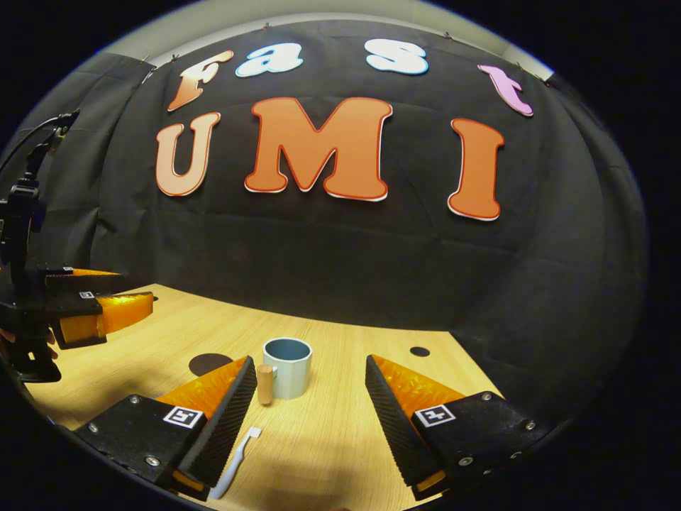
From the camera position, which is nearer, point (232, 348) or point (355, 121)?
point (232, 348)

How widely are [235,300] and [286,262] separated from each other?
236 millimetres

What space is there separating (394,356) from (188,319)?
0.533m

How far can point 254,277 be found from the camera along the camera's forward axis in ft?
2.080

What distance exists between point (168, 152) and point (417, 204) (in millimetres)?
842

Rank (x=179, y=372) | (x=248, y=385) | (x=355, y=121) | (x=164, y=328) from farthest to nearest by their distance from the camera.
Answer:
(x=355, y=121) → (x=164, y=328) → (x=179, y=372) → (x=248, y=385)

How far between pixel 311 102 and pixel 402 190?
380 millimetres

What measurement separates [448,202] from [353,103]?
396 millimetres

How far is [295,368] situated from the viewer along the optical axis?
28.6 centimetres

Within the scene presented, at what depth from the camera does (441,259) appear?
1.917ft

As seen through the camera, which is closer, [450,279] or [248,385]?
[248,385]

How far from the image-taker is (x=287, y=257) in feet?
2.008

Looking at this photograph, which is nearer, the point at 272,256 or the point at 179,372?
the point at 179,372

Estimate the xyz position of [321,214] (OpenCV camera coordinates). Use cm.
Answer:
(-4.7, -11.9, 57.7)

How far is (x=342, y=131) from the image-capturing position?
0.514 metres

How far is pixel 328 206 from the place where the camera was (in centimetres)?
57.0

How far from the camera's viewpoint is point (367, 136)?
51.4 cm

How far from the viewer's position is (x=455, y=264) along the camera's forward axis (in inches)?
23.08

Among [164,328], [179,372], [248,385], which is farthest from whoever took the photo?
[164,328]

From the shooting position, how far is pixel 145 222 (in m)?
0.619

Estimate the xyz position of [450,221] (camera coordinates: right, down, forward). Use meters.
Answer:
(0.300, -0.105, 0.559)

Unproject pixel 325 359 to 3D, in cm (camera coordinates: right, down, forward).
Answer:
(-2.4, 24.6, 43.2)

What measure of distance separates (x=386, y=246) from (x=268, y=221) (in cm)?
32.4
